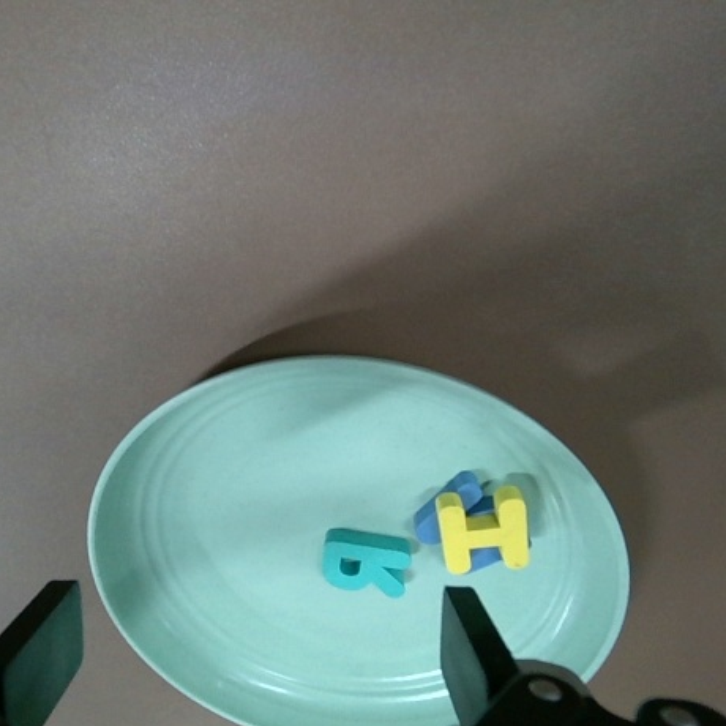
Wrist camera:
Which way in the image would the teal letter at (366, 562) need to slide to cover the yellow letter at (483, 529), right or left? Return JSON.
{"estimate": "right"}
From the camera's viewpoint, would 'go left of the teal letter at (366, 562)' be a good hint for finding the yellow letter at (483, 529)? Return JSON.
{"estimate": "no"}
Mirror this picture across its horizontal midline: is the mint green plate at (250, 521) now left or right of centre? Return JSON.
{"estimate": "left"}
